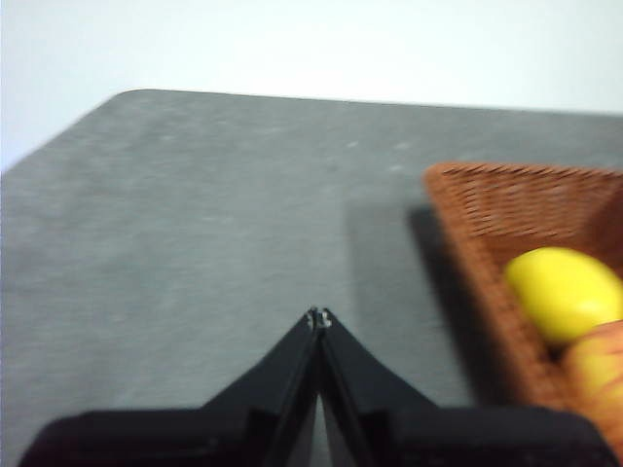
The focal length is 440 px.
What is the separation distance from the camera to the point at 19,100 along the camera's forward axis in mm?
703

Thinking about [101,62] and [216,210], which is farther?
[101,62]

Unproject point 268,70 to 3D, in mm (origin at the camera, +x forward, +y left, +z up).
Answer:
(694, 79, 257)

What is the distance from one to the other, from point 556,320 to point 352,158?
1.083ft

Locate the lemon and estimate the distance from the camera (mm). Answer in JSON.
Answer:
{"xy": [564, 293], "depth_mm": 254}

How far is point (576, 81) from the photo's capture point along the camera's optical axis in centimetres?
70.7

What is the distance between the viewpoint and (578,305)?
0.812 ft

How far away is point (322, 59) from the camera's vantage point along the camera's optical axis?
68.8 centimetres

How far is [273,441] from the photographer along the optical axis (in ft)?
0.224

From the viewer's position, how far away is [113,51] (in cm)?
67.4

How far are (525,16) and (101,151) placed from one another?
24.25 inches

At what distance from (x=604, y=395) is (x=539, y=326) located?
0.246 ft

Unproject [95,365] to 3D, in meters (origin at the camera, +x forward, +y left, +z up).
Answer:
(0.258, 0.129, -0.076)

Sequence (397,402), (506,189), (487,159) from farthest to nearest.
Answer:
(487,159), (506,189), (397,402)

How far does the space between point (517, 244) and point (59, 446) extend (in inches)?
15.28

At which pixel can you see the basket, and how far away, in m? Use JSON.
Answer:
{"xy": [516, 208], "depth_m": 0.393}

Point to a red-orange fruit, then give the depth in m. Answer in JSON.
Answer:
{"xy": [599, 365], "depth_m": 0.197}

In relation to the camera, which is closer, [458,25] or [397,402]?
[397,402]

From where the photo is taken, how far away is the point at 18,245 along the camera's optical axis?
34.8 centimetres

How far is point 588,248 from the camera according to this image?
38.4 centimetres
